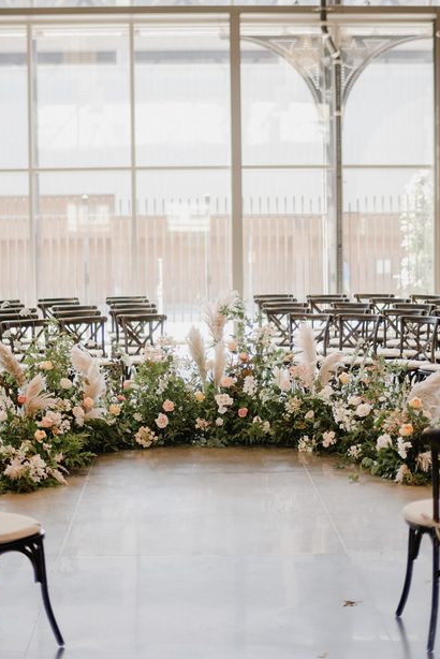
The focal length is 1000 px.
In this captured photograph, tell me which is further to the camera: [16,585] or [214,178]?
[214,178]

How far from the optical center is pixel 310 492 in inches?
221

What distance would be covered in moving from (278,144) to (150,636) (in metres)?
11.3

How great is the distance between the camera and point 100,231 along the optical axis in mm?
14021

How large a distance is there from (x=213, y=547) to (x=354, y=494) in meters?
1.26

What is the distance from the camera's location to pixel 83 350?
6806 mm

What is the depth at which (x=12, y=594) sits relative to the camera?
3929 mm

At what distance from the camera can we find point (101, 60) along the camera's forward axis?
13939 mm

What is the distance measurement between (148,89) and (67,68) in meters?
1.17

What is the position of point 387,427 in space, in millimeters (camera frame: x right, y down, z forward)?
(970, 567, 5777)

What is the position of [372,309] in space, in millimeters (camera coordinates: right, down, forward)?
(1604, -208, 10478)

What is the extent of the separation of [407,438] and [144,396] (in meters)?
2.08

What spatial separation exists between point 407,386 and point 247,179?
827cm

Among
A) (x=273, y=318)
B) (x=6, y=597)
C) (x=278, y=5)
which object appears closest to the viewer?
(x=6, y=597)

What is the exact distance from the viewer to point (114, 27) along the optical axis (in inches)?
547

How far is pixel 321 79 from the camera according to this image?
14033mm

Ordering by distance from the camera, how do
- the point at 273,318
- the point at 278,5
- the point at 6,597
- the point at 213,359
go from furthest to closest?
the point at 278,5, the point at 273,318, the point at 213,359, the point at 6,597

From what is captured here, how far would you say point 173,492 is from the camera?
5649mm

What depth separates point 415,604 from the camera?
3.74 m

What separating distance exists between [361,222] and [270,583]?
1058 centimetres

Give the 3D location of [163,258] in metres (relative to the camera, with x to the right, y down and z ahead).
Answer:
(-0.79, -1.00, 14.07)

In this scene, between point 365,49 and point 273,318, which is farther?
point 365,49

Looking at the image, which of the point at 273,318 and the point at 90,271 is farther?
the point at 90,271
